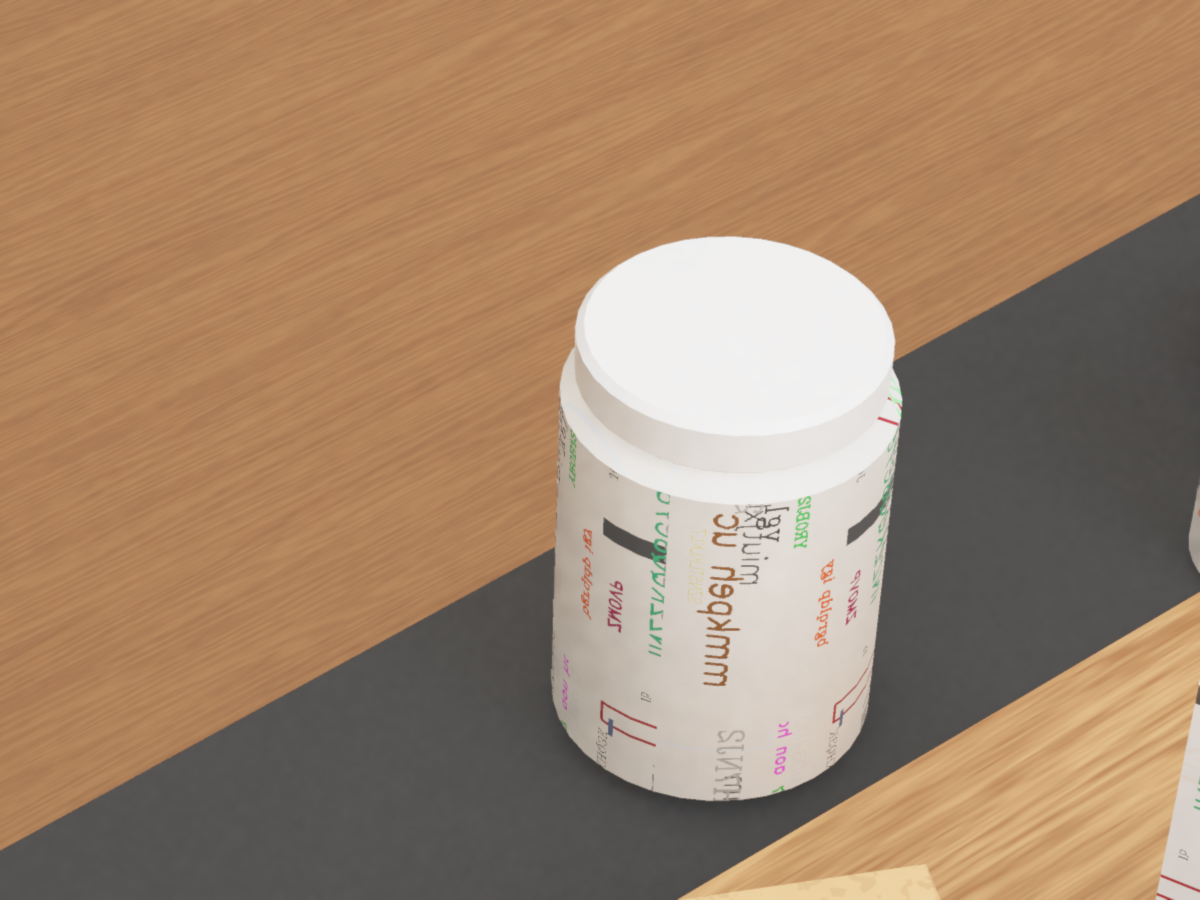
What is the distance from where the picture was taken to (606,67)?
219.9 cm

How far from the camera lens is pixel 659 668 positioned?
81.7 cm

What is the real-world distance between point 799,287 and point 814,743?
11.7 centimetres

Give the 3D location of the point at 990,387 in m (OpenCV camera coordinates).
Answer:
(0.114, -0.018, 0.983)

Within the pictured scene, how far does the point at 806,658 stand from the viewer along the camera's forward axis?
0.819 m

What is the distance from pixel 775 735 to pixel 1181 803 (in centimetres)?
14.2

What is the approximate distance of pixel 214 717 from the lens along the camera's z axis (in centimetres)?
172.8

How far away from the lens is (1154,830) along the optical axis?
0.846 m

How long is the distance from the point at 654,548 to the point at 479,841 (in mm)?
96

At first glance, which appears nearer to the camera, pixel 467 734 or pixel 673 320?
pixel 673 320

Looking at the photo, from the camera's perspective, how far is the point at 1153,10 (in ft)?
7.456

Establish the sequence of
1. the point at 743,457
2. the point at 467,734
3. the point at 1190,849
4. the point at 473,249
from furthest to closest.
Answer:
the point at 473,249 > the point at 467,734 > the point at 743,457 > the point at 1190,849

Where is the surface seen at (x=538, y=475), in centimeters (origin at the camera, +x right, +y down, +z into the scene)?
(-3.4, 1.4, 188.3)

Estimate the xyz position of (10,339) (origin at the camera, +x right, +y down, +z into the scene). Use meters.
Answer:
(-0.344, -0.065, 1.962)

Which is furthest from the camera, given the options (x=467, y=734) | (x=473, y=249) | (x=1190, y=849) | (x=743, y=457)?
(x=473, y=249)

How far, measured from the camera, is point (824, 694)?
83.2cm

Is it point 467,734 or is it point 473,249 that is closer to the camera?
point 467,734

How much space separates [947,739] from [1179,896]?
0.146 meters

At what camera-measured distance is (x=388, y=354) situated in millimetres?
1962

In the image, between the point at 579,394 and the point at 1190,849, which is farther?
the point at 579,394

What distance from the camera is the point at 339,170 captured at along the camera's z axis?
2102 millimetres

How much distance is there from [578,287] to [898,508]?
1087 millimetres

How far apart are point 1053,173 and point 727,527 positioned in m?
1.376
